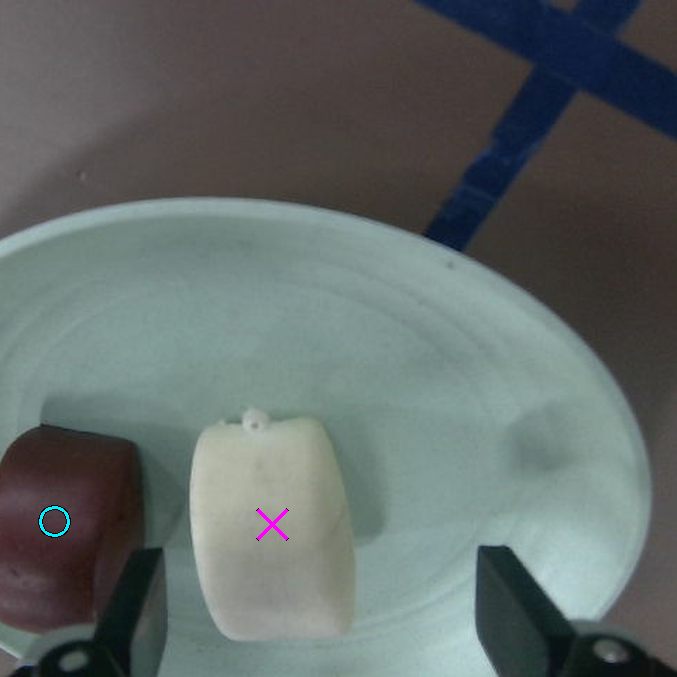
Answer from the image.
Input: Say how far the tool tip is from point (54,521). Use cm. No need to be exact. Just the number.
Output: 7
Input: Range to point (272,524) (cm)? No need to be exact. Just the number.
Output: 15
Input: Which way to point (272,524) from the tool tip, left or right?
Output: left
